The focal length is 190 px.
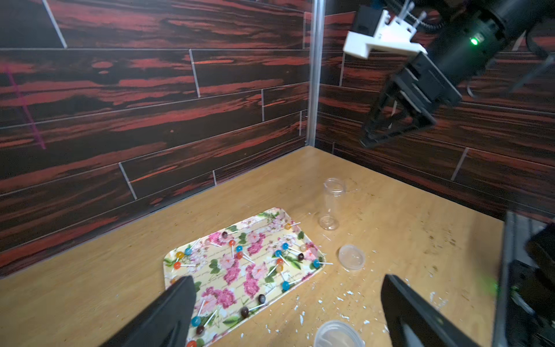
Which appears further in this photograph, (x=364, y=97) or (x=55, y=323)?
(x=364, y=97)

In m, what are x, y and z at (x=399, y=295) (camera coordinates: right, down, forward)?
(0.043, 0.042, 0.072)

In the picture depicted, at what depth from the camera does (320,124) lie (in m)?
0.91

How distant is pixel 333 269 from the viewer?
408 mm

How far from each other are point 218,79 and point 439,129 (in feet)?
2.24

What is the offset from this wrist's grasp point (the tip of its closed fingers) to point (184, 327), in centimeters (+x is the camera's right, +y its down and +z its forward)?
(-4.5, 1.4, -0.8)

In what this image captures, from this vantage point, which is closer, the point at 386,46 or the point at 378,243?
the point at 386,46

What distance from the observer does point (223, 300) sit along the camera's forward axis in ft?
1.15

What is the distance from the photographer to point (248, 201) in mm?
588

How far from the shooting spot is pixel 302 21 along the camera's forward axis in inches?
28.33

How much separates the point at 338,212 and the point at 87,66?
0.64 metres

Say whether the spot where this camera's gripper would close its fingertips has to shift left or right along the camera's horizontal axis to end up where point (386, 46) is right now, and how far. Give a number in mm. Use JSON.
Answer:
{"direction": "right", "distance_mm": 118}

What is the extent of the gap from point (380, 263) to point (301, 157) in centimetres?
50.4

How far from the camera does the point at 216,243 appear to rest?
17.99 inches

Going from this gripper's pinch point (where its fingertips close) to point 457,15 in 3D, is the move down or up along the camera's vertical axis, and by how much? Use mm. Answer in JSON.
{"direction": "up", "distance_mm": 210}

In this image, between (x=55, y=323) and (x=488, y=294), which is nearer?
(x=55, y=323)

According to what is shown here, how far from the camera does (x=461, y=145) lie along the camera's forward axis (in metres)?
0.57

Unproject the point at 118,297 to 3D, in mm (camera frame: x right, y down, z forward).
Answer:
(-307, 210, 358)

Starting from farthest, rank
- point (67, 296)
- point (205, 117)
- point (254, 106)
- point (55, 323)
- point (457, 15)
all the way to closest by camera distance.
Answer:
point (254, 106) → point (205, 117) → point (67, 296) → point (55, 323) → point (457, 15)

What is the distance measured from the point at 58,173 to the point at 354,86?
86.9 centimetres

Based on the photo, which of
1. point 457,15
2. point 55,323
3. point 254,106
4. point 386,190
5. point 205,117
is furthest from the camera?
point 254,106

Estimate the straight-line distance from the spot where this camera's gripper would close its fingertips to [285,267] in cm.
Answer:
33.8

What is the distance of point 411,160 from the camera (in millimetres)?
683

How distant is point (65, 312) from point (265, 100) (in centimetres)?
69.4

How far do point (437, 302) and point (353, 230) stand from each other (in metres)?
0.20

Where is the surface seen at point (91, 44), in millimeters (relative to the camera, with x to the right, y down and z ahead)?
(-377, -239, 379)

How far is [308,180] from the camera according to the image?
0.69 m
